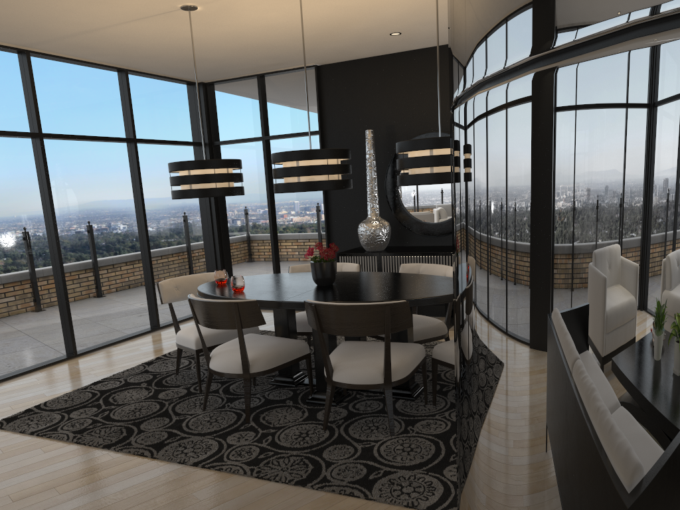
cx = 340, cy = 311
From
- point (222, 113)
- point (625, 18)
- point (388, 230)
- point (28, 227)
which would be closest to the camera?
point (625, 18)

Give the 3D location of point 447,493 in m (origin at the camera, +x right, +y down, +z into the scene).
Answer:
(0.50, 0.85, 2.71)

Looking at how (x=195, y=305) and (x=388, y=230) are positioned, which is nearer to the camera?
(x=195, y=305)

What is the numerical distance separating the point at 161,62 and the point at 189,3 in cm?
190

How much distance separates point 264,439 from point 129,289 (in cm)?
343

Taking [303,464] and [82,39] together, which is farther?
[82,39]

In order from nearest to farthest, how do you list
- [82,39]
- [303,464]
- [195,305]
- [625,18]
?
[625,18], [303,464], [195,305], [82,39]

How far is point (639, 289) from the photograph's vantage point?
23 centimetres

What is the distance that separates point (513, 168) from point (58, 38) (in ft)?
17.9

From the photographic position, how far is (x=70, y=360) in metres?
5.49

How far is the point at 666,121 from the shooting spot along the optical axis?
215 mm

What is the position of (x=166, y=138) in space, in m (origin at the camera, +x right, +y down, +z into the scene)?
(-1.94, -1.93, 6.56)

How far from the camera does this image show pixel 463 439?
0.43 metres

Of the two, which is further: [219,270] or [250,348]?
[219,270]

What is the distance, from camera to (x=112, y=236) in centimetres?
595

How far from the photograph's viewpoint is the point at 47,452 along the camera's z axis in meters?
3.47

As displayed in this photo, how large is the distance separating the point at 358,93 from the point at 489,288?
632cm

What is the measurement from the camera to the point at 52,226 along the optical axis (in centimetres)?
530

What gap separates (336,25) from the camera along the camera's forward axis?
15.9 ft

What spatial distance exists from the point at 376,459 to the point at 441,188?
145 inches

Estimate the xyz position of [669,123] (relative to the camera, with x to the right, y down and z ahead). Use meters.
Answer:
(0.12, -0.07, 0.21)

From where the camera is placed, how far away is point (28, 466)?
3.30 meters

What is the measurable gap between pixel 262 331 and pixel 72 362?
1.82m
